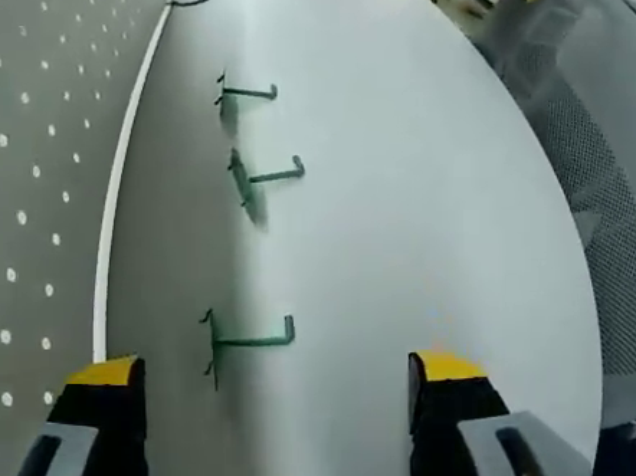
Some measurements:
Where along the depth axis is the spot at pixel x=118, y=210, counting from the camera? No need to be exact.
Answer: 0.17 metres
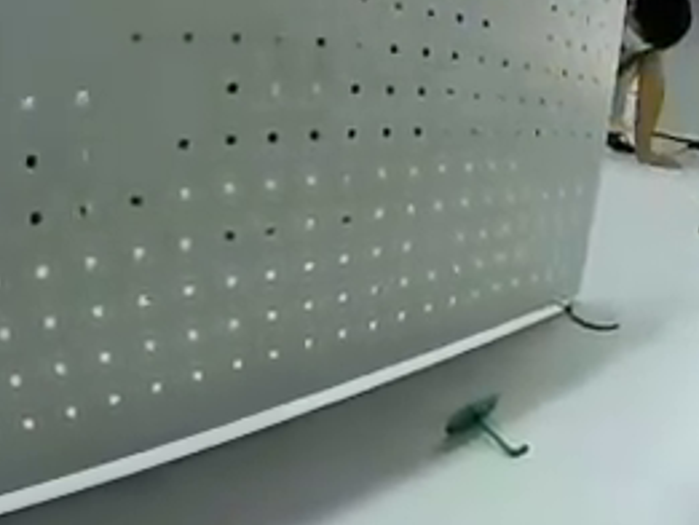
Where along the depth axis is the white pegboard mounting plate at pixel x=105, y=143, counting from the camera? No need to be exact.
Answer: 0.25 metres
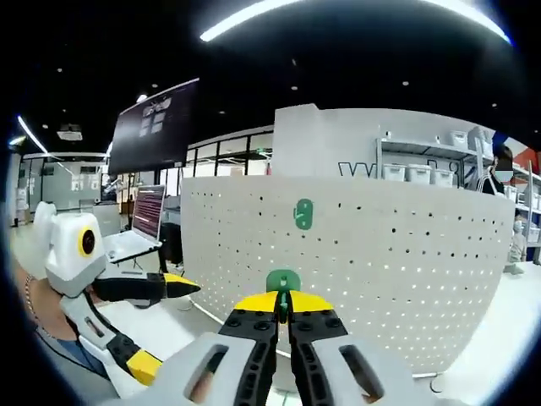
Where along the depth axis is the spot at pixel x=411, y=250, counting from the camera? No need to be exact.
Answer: 0.19 metres
